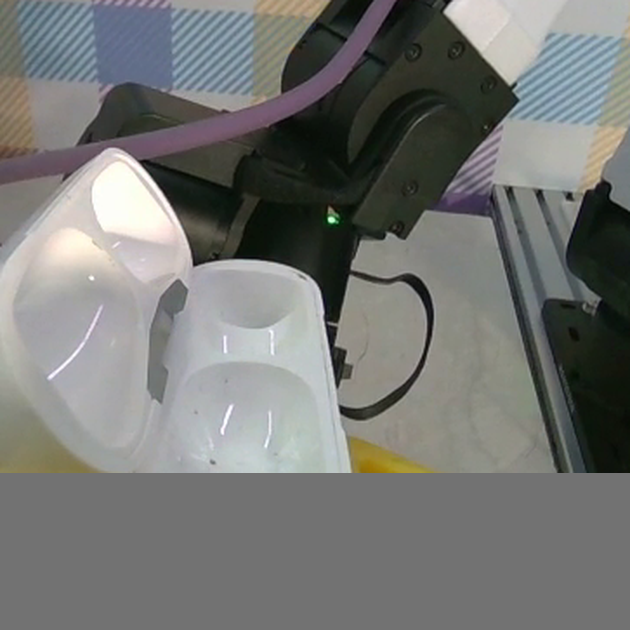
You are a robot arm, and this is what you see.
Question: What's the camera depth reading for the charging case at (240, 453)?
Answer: ~65 mm

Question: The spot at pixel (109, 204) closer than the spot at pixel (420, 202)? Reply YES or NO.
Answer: YES

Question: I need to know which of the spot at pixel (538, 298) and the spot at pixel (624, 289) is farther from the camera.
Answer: the spot at pixel (538, 298)

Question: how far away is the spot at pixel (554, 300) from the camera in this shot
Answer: ~560 mm

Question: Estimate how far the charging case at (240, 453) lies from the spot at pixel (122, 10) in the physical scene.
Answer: ~715 mm

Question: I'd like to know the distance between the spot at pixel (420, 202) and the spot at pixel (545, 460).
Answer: ~245 mm

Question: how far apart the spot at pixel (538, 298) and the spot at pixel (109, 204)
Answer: ~537 mm

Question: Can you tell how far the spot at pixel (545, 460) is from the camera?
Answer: ~430 mm

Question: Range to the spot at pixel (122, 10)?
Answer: ~701 mm

